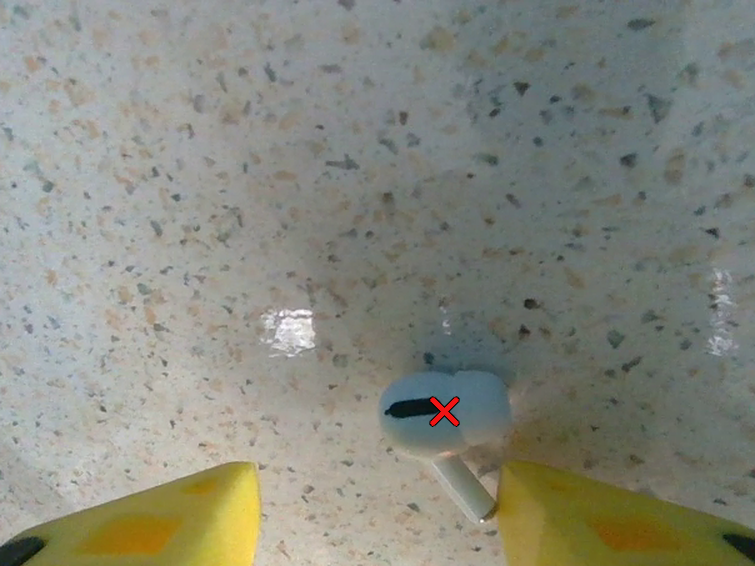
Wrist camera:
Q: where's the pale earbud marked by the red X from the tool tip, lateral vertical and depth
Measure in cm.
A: right by 1.1 centimetres, up by 2.0 centimetres, back by 0.3 centimetres
